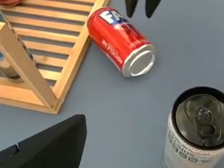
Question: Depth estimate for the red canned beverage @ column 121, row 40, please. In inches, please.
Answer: 13.8

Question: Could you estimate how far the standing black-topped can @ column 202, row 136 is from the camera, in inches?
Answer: 7.2

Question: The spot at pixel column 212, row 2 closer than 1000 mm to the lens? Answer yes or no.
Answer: yes

